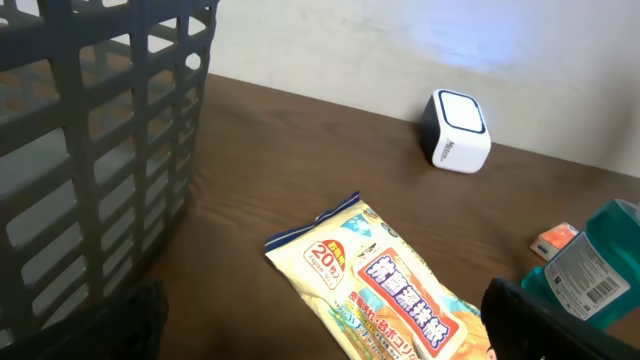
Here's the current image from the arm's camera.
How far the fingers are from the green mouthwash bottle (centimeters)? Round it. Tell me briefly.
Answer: roughly 29 centimeters
